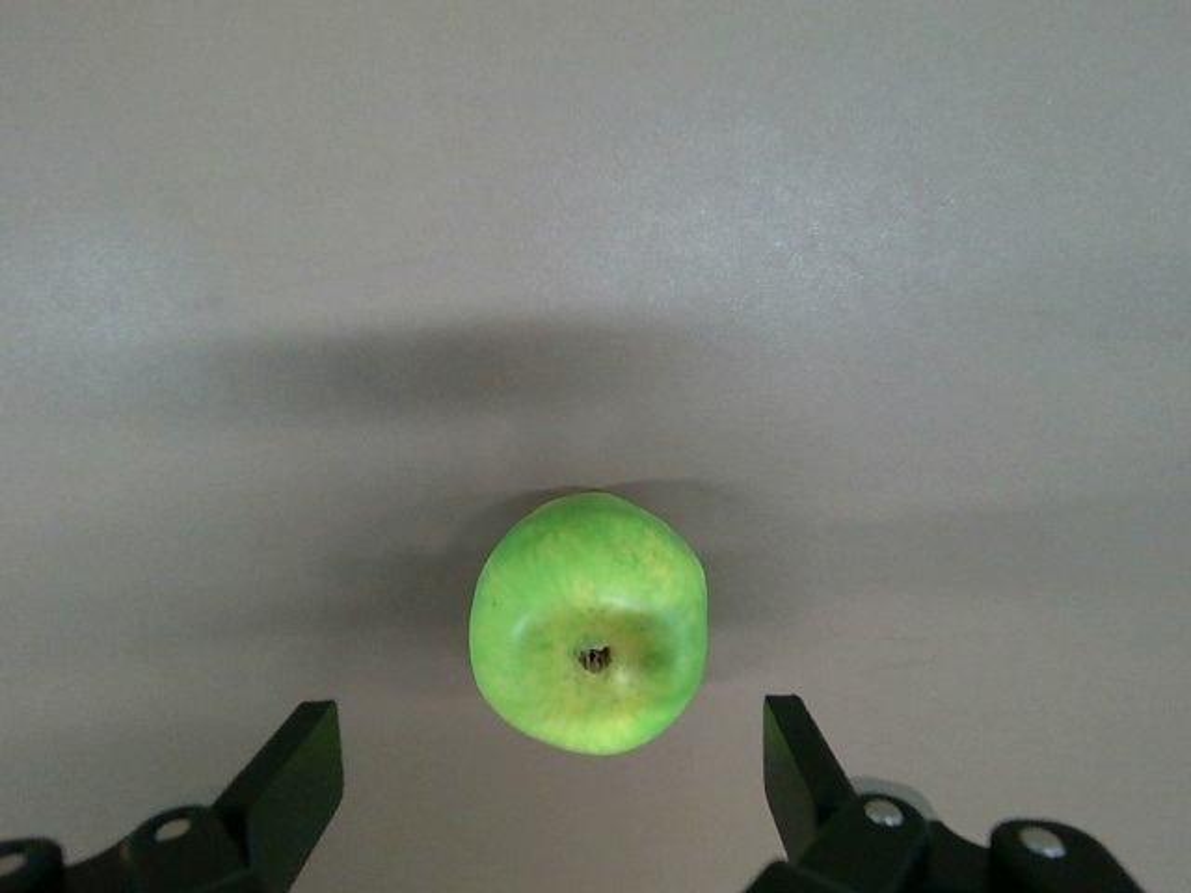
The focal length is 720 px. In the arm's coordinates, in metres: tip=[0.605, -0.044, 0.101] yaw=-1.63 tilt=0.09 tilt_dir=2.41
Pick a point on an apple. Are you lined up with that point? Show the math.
Apple: pixel (590, 620)
Going straight down, the gripper lands at: (569, 626)
Error right in the image ≈ 0.006 m
Error up in the image ≈ 0.001 m
Image right, in the arm's axes = (cos(yaw), sin(yaw)) = (cos(-1.63), sin(-1.63)) = (-0.059, -0.998)
Image up, in the arm's axes = (-sin(yaw), cos(yaw)) = (0.998, -0.059)
Move = error right * image right + error up * image up = 0.006 * (-0.059, -0.998) + 0.001 * (0.998, -0.059) = (0.001, -0.006) m
Target = tip + move = (0.605, -0.044) + (0.001, -0.006) = (0.606, -0.050) m
Length of the move = sqrt(0.001^2 + (-0.006)^2) = 0.006 m
Lined up (within 0.02 m)? 0.006 < 0.02, so yes
